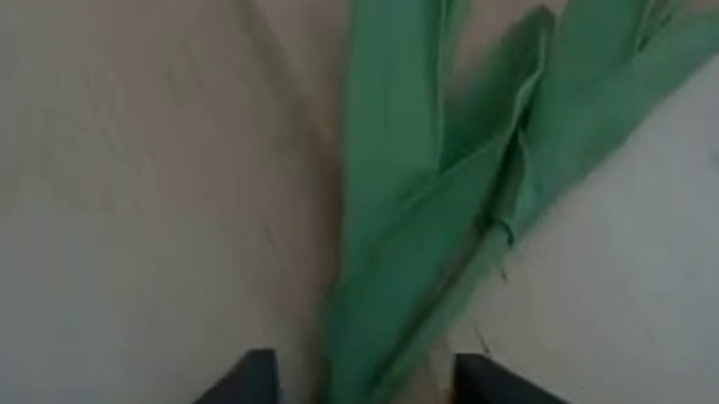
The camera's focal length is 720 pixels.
Work out how far the surface at (312, 109) is from the surface at (104, 149).
Answer: 1.5 in
The surface at (607, 367) is how far from the surface at (675, 332)?
Answer: 0.7 in
Report the depth value at the surface at (104, 149).
Answer: 4.6 in
Give the 3D distance separating the surface at (298, 221) and the surface at (645, 305).
Answer: 2.6 in
